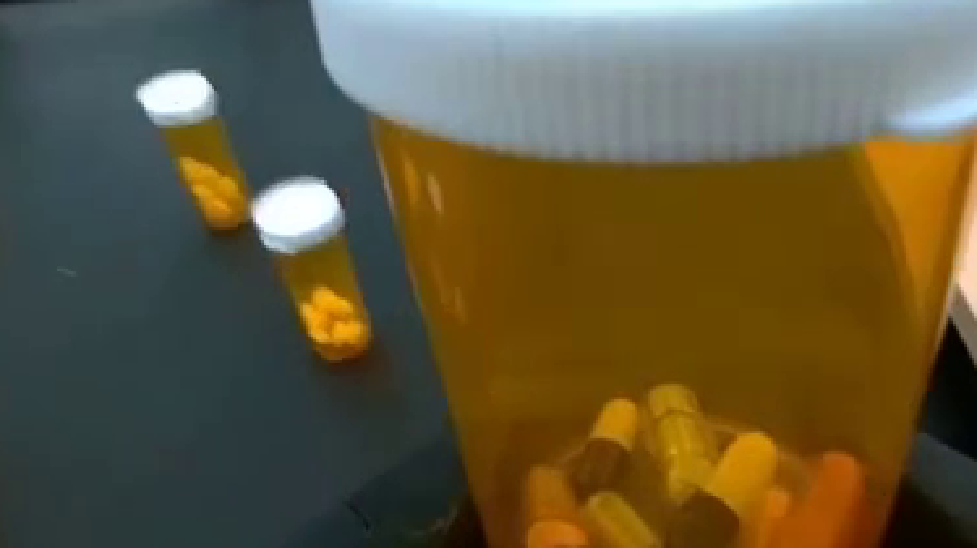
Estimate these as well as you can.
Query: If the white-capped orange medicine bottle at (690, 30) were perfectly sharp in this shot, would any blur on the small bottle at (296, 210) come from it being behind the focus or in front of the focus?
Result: behind the focus
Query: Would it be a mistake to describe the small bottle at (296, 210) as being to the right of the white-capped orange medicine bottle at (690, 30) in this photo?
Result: yes
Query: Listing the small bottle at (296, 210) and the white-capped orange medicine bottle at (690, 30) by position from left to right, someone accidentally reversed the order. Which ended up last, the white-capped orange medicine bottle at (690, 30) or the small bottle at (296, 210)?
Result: the small bottle
